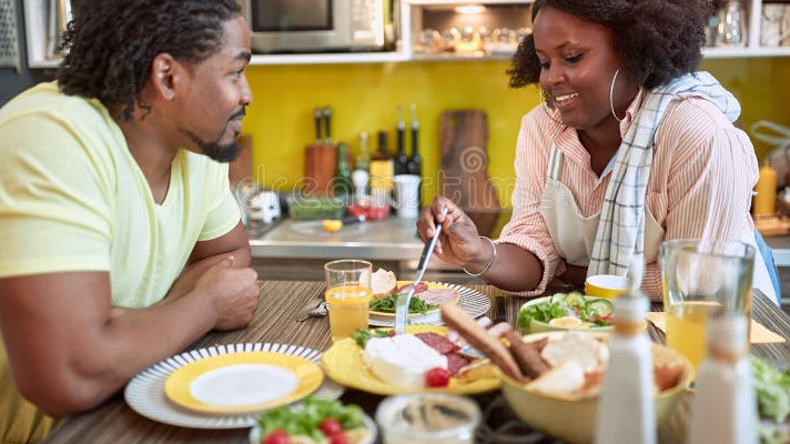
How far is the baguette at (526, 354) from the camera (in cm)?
104.0
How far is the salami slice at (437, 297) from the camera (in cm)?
155.0
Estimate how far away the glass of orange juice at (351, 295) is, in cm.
137.2
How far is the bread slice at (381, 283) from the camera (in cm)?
157.0
